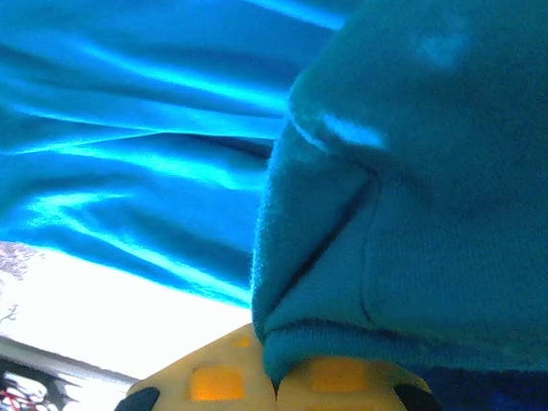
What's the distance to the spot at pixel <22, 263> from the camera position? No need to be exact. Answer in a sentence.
Relative to the camera, the spot at pixel <22, 263> sits at a depth of 28 cm.
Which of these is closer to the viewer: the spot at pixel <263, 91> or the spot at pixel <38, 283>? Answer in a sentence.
Between the spot at pixel <263, 91> and the spot at pixel <38, 283>, the one that comes first in depth is the spot at pixel <263, 91>.
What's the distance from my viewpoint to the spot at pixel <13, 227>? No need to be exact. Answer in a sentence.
The camera is separated from the spot at pixel <13, 227> by 24 cm.
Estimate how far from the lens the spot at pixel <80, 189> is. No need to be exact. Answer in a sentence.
From where the picture was taken, the spot at pixel <80, 189> is about 21 cm away.
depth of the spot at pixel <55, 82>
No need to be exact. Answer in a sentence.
The distance between the lens and the spot at pixel <55, 82> is 18 cm.
